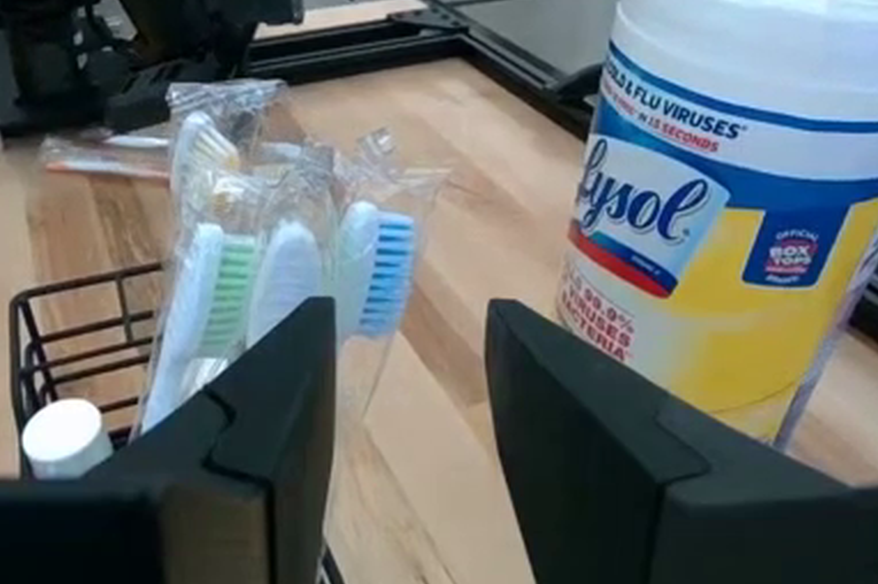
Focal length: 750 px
**If the toothbrush seen at (378, 233) is to end up where the white cylindrical canister seen at (803, 33) is now, must it go right or left in the camera view?**
right

**To set a sponge in the opposite half of the image from the white cylindrical canister seen at (803, 33), should the robot put it in the right or left half?**
left

